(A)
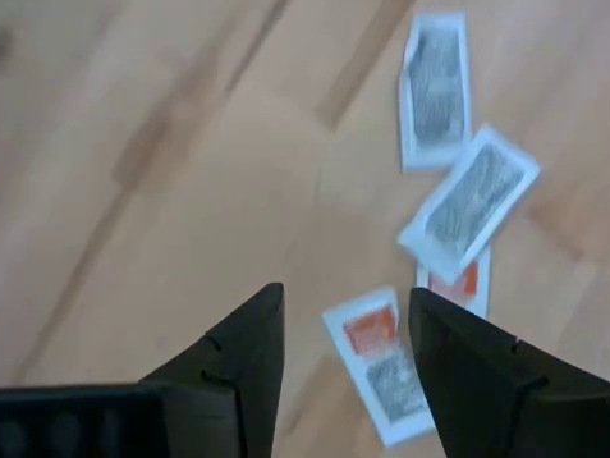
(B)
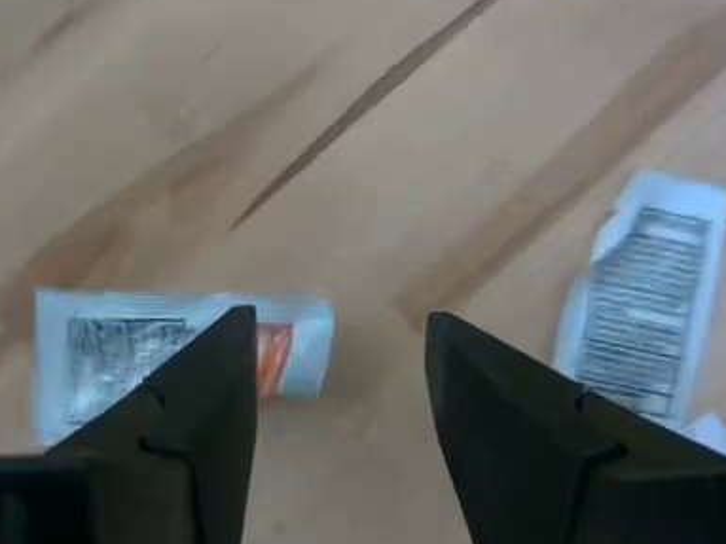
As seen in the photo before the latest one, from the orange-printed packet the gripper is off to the left.
